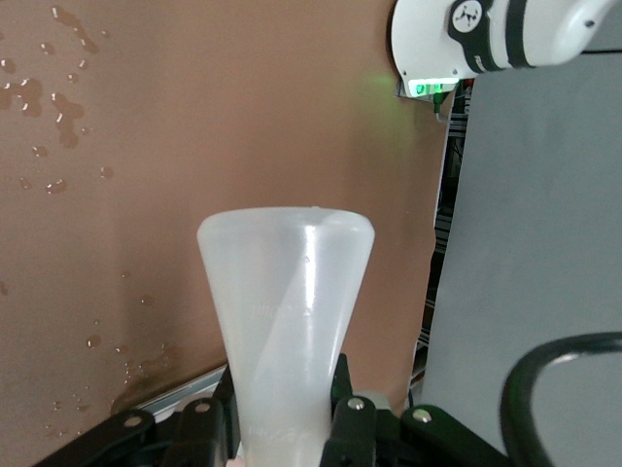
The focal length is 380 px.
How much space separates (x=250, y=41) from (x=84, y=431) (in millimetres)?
443

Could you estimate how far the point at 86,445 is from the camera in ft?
0.321

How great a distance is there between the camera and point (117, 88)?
328 mm

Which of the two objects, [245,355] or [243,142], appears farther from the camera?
[243,142]

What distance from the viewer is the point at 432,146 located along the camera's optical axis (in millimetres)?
740

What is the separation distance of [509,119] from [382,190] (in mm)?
823

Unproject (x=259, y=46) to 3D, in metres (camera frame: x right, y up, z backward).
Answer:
(-0.060, 0.211, -0.418)

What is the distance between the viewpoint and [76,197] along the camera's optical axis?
12.86 inches

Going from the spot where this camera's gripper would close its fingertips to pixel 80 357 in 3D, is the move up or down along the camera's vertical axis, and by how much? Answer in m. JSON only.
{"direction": "down", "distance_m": 0.059}

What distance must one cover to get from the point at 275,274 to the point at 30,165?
285mm

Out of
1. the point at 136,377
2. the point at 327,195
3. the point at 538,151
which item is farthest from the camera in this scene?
the point at 538,151

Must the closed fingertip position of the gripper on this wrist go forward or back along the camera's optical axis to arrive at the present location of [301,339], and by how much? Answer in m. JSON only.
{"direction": "back", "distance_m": 0.037}

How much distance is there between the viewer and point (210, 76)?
386mm

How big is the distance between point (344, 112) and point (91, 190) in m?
0.346

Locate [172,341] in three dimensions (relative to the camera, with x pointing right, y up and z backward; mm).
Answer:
(-161, -121, -428)

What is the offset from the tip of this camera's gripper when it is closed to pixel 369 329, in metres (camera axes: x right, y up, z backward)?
(0.120, -0.123, -0.565)

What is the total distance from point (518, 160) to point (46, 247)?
51.15 inches

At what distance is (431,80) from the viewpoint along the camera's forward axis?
1.903 ft

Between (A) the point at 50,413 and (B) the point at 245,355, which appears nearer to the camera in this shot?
(B) the point at 245,355

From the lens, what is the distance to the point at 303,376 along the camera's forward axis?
127 millimetres

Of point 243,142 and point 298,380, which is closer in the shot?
point 298,380

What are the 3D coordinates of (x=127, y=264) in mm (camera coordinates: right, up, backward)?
(-184, -29, -372)

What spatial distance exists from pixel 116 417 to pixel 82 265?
28.2 cm

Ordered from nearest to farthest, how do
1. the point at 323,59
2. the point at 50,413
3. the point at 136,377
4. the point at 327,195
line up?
1. the point at 50,413
2. the point at 136,377
3. the point at 323,59
4. the point at 327,195

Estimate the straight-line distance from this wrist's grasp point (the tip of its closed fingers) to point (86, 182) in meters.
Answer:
0.273

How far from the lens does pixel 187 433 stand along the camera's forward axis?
0.332 ft

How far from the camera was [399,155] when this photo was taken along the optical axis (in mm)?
664
